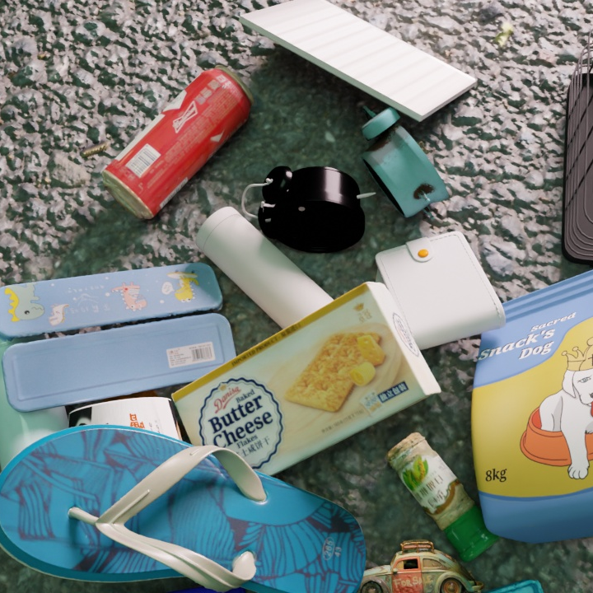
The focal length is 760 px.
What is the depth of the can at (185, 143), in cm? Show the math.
Opposite edges: (118, 202), (240, 80)
Physical span ≈ 17.5 cm
Span in the image = √((240 - 118)² + (202 - 80)²) = 173 px
Distance from the camera = focal length · physical span / span in the image = 760 · 17.5 / 173 = 76.9 cm
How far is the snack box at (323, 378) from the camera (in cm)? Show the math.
Opposite edges: (191, 442), (409, 328)
Physical span ≈ 20.9 cm
Span in the image = √((409 - 191)² + (442 - 328)²) = 246 px
Distance from the camera = focal length · physical span / span in the image = 760 · 20.9 / 246 = 64.6 cm
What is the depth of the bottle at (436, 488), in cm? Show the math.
Opposite edges: (400, 442), (484, 551)
Physical span ≈ 11.8 cm
Span in the image = √((484 - 400)² + (551 - 442)²) = 138 px
Distance from the camera = focal length · physical span / span in the image = 760 · 11.8 / 138 = 65.0 cm
